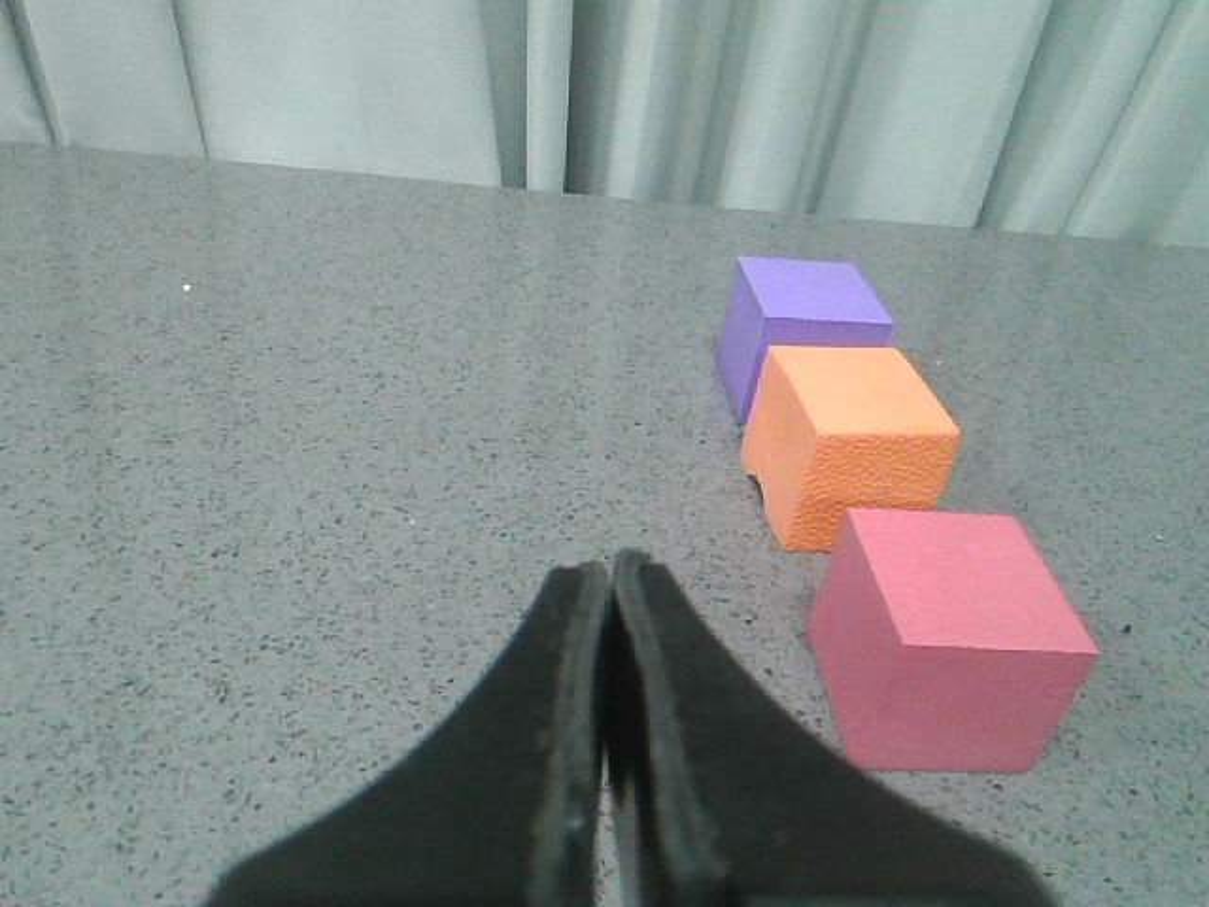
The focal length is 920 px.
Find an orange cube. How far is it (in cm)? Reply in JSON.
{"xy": [851, 429], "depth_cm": 34.6}
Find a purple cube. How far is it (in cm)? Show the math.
Location: (790, 303)
Endpoints: (718, 353), (861, 274)
Size in pixels = sqrt((861 - 718)^2 + (353 - 274)^2) = 163 px
Real size: about 8.0 cm
Depth = focal length * real size / size in pixels = 920 * 8.0 / 163 = 45.2 cm
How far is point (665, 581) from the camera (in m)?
0.11
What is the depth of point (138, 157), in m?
0.62
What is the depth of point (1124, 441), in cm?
47.2
